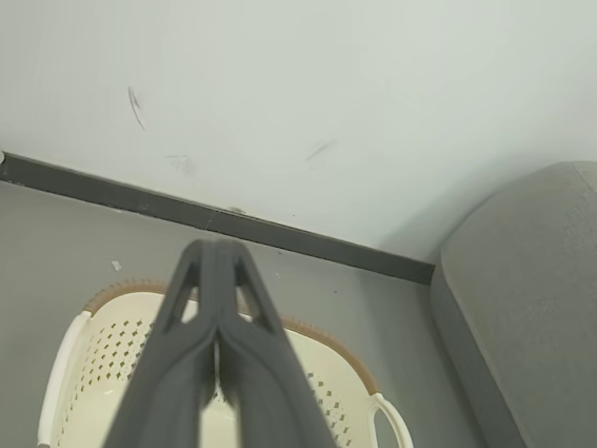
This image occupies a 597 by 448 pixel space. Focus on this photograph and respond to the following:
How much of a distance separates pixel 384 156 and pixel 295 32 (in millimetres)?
228

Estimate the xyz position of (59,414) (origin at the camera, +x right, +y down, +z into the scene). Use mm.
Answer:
(-177, 143, 374)

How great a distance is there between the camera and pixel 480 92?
0.675m

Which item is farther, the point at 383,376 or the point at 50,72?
the point at 383,376

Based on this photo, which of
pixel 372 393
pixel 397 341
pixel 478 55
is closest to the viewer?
pixel 372 393

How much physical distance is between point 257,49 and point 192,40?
7.6 centimetres

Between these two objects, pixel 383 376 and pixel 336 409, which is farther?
pixel 383 376

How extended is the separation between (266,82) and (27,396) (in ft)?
1.416

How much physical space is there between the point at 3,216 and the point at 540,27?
0.687 meters

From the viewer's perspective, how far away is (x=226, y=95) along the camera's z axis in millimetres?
630

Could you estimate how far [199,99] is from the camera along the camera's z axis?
2.055ft

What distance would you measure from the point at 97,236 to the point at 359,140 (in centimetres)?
37.3

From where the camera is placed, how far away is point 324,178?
0.747 m

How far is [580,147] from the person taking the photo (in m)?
0.755

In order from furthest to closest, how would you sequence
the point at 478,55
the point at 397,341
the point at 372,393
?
the point at 397,341 → the point at 478,55 → the point at 372,393

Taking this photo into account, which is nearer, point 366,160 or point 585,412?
point 585,412

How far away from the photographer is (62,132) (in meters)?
0.630

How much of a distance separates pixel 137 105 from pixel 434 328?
56.5 centimetres

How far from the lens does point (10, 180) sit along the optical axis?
656 millimetres

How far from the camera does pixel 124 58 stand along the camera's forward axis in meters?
0.574

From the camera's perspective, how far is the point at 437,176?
768 millimetres

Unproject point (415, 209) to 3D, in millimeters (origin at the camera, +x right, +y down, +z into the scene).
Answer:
(173, -22, 812)

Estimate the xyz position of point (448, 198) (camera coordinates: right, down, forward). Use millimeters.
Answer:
(218, -37, 802)
